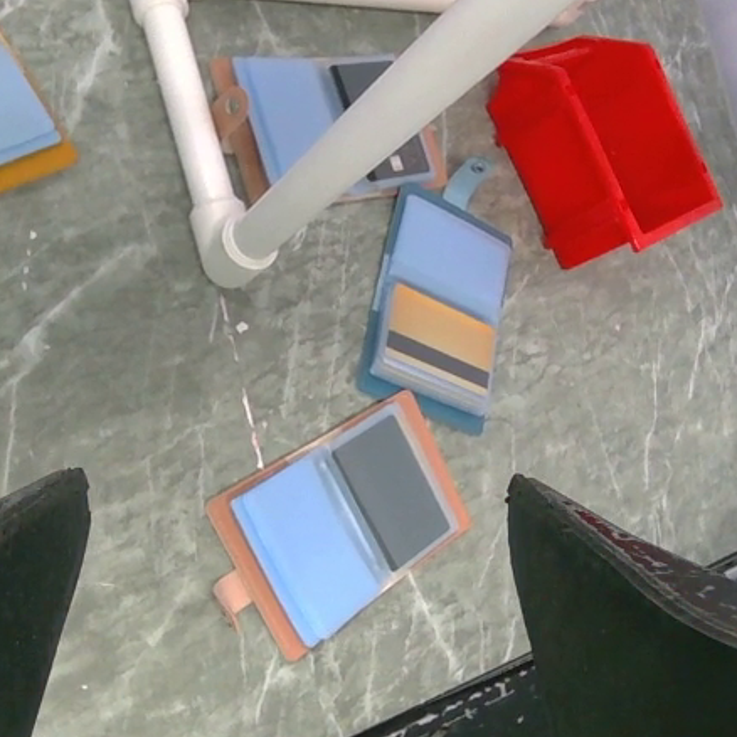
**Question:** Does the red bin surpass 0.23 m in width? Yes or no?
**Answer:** No.

